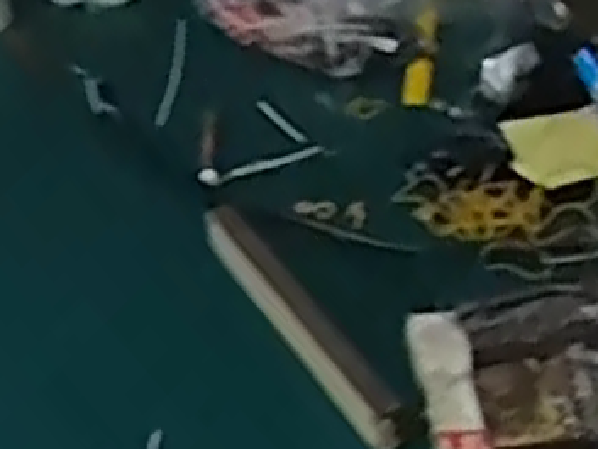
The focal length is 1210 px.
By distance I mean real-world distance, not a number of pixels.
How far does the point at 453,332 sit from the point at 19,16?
19.67 inches

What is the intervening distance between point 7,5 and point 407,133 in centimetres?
36.0

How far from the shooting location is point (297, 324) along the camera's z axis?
0.645m

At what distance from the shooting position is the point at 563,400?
1.960ft

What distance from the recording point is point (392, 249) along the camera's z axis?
712 mm

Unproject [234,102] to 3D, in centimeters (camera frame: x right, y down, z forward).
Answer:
(-4.4, -8.3, 82.4)

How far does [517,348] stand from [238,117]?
28.1cm

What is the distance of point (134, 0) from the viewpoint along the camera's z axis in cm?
97.1

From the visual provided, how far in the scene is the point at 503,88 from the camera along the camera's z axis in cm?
77.8

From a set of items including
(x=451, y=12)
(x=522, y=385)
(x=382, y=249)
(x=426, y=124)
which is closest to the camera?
(x=522, y=385)

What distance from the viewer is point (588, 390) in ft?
1.976

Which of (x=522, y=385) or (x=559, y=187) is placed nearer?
(x=522, y=385)

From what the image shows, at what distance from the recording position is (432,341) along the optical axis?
2.119 ft

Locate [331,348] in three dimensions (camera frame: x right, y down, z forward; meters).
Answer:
(0.017, 0.063, 0.622)

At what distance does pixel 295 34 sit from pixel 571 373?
1.204ft

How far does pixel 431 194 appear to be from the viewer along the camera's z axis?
740 millimetres

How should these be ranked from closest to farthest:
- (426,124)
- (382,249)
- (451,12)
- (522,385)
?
(522,385)
(382,249)
(426,124)
(451,12)

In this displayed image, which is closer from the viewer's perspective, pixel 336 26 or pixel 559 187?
pixel 559 187

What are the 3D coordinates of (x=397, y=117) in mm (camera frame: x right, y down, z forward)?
(67, -72, 818)

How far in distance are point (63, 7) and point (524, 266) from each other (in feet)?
1.529

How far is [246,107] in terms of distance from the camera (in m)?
0.818

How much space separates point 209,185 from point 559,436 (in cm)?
29.8

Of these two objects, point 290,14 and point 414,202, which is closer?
point 414,202
